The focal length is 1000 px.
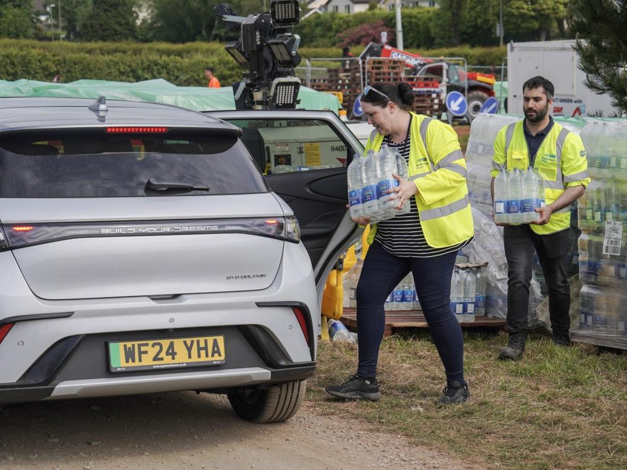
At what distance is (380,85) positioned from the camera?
552 cm

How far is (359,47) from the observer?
202 feet

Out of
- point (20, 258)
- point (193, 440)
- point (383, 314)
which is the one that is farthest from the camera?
point (383, 314)

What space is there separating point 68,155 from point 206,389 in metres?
1.26

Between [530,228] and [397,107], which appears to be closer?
[397,107]

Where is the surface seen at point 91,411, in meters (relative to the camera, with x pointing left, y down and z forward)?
(1.19, 0.95, 5.34)

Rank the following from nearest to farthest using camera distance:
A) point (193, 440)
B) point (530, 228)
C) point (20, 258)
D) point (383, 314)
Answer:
point (20, 258) → point (193, 440) → point (383, 314) → point (530, 228)

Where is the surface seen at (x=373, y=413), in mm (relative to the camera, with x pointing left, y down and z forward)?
(-335, 993, 5545)

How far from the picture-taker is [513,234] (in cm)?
687

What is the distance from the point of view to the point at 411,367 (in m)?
6.63

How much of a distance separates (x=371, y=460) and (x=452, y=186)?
159 cm

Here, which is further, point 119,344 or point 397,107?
point 397,107

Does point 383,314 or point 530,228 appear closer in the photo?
point 383,314

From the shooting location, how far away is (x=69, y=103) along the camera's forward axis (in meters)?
5.14

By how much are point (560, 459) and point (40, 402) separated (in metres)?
2.78

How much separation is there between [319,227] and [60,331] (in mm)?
2668

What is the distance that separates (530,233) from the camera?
22.5 feet

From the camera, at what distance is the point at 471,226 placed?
5.57 m

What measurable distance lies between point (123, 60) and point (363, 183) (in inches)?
1734

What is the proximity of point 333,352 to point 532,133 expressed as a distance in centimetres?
205

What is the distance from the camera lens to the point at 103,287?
4.19 meters

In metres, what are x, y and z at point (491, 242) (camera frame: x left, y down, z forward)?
(-1.42, 0.06, 7.96)

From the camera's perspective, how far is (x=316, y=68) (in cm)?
3260
